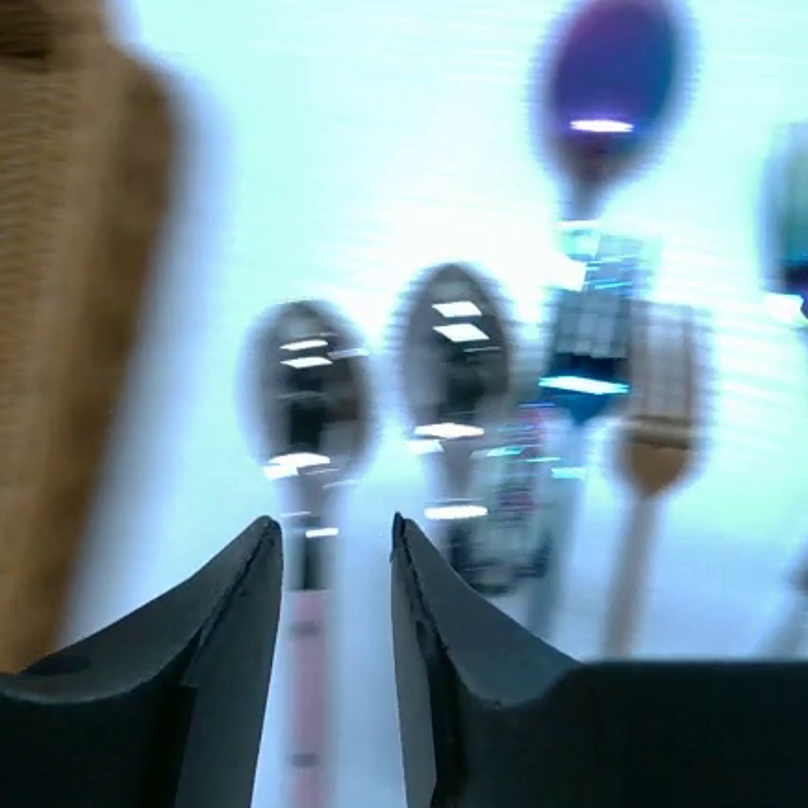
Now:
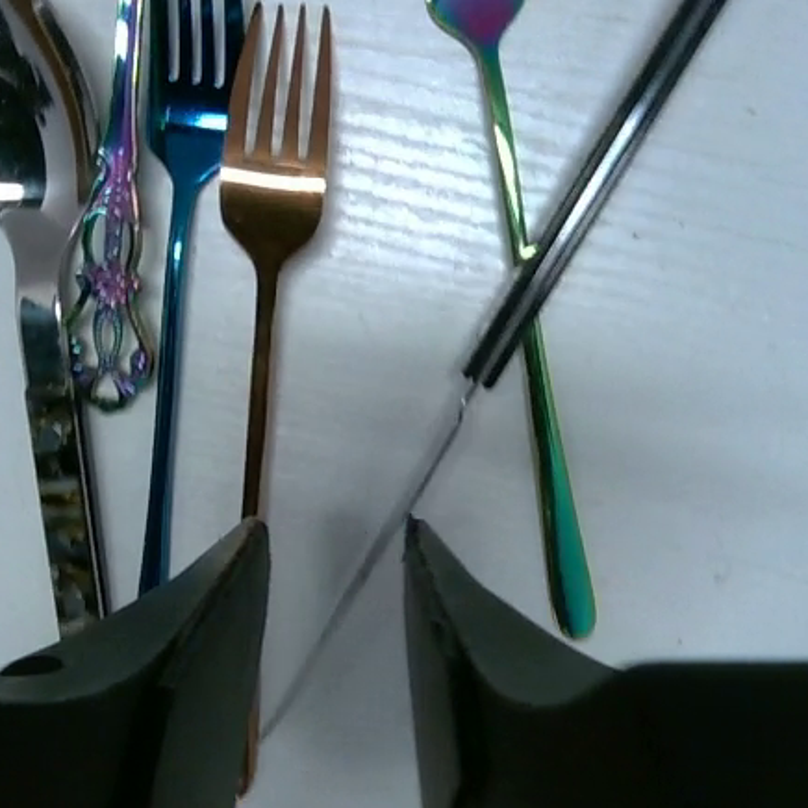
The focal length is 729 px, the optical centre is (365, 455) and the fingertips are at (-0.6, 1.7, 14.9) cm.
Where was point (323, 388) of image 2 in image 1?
[682, 591]
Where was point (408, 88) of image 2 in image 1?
[762, 365]
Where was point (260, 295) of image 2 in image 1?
[634, 516]
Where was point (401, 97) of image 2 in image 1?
[756, 371]
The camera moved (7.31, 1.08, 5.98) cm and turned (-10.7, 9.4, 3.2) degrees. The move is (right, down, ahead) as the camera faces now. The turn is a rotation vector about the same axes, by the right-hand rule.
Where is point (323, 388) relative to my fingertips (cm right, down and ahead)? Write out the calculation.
Match in image 1: (682, 591)
Lens distortion: small
With the camera's turn undone = (682, 591) rotated by (10.7, -9.4, -3.2) degrees = (547, 436)
Disparity in x = 547 − 323 = 224 px
Pixels from centre = 547 − 365 = 182 px
Depth = (focal length × move right − pixels from centre × move ahead) / disparity = (729 × 7.31 − 182 × 5.98) / 224 = (5328.99 − 1088.36) / 224 = 4240.63 / 224 = 18.9 cm
Right of the camera = (x − centre x) × depth / focal length = (323 − 365) × 18.9 / 729 = -1.1 cm
Down from the camera = (y − centre y) × depth / focal length = (388 − 455) × 18.9 / 729 = -1.7 cm
From the fingertips = (right, down, depth) − fingertips = (-1.1, -1.7, 18.9) − (-0.6, 1.7, 14.9) = (-0.5, -3.4, 4.0) cm
If I closed now, would that point be between the fingertips? no
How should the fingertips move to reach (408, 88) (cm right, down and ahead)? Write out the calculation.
Match in image 1: (762, 365)
Lens distortion: small
With the camera's turn undone = (762, 365) rotated by (10.7, -9.4, -3.2) degrees = (622, 215)
Disparity in x = 622 − 408 = 214 px
Pixels from centre = 622 − 365 = 257 px
Depth = (focal length × move right − pixels from centre × move ahead) / disparity = (729 × 7.31 − 257 × 5.98) / 214 = (5328.99 − 1536.86) / 214 = 3792.13 / 214 = 17.7 cm
Right of the camera = (x − centre x) × depth / focal length = (408 − 365) × 17.7 / 729 = 1.0 cm
Down from the camera = (y − centre y) × depth / focal length = (88 − 455) × 17.7 / 729 = -8.9 cm
From the fingertips = (right, down, depth) − fingertips = (1.0, -8.9, 17.7) − (-0.6, 1.7, 14.9) = (1.6, -10.6, 2.8) cm
If I closed now, would that point be between the fingertips? no
